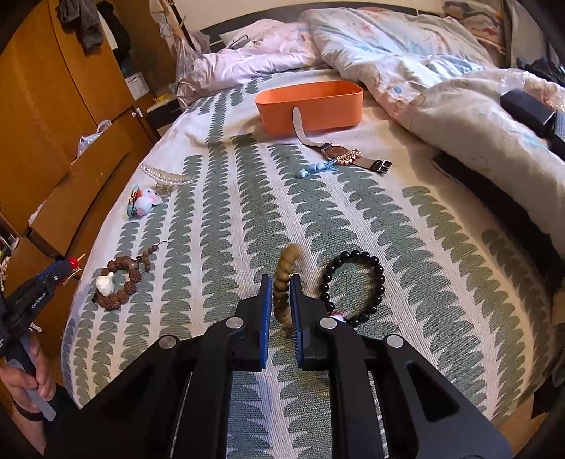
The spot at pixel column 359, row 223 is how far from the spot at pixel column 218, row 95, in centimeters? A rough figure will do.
approx. 85 cm

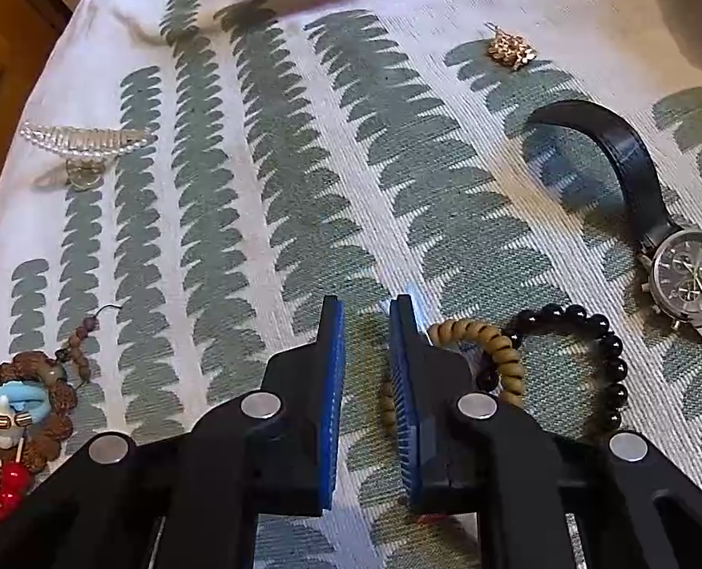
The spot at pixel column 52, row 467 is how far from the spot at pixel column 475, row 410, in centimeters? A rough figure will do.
approx. 29 cm

